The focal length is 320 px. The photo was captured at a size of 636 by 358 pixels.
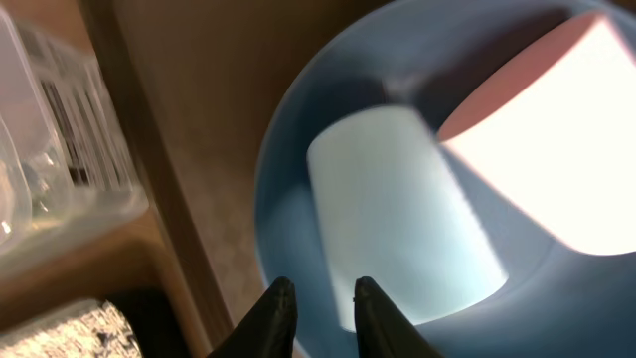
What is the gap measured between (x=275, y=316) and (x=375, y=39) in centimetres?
13.4

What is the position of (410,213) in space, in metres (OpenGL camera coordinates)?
(0.037, -0.014, -0.131)

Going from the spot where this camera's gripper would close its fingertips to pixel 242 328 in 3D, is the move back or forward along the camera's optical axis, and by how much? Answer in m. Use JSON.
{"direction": "back", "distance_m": 0.031}

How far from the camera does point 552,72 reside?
0.356 feet

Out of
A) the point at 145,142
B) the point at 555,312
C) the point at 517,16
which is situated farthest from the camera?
the point at 145,142

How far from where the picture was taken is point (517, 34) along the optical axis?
6.01 inches

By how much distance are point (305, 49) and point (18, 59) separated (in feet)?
0.461

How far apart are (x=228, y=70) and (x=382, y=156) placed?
0.124m

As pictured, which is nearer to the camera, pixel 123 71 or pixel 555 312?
pixel 555 312

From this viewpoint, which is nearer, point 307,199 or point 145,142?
point 307,199

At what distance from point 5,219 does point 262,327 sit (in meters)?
0.114

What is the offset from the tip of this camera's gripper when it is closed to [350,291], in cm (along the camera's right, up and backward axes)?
(1.3, -1.2, -3.7)

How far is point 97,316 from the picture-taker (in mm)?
214

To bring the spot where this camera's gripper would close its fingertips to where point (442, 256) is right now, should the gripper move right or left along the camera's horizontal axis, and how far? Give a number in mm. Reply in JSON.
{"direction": "right", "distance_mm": 49}

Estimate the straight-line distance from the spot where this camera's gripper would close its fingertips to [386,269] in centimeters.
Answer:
4.4

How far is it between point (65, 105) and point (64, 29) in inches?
3.86

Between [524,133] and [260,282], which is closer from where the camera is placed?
[524,133]

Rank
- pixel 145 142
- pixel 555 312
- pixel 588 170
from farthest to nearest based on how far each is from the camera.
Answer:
pixel 145 142 > pixel 555 312 > pixel 588 170

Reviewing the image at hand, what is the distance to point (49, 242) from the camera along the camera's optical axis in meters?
0.203

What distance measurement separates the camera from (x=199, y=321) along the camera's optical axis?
0.202 metres

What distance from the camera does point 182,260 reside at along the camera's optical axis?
205mm

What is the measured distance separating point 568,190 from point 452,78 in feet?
0.277

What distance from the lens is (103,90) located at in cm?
19.5

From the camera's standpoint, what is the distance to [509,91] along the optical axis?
0.406ft

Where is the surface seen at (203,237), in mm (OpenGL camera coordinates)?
(-74, -36, -204)

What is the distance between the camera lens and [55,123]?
0.490ft

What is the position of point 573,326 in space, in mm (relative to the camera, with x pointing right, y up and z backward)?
(127, -73, -160)
